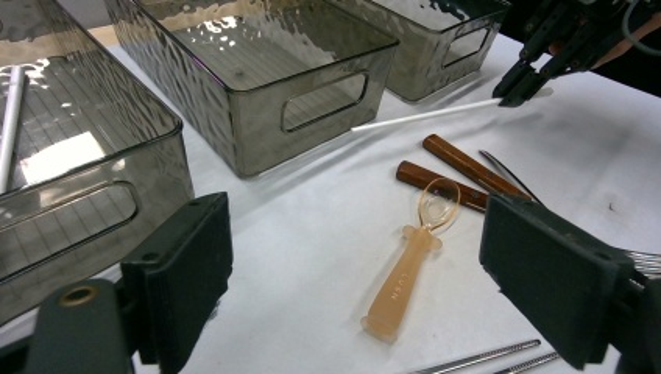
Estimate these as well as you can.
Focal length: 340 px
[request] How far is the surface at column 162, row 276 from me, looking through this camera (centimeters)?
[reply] about 6 centimeters
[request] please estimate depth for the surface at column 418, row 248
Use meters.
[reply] about 0.22 meters
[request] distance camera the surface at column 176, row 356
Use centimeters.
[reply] about 7 centimeters
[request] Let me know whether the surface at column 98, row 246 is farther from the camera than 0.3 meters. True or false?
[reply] false
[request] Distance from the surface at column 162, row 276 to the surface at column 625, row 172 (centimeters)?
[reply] about 41 centimeters
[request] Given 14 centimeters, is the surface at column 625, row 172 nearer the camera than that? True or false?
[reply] false
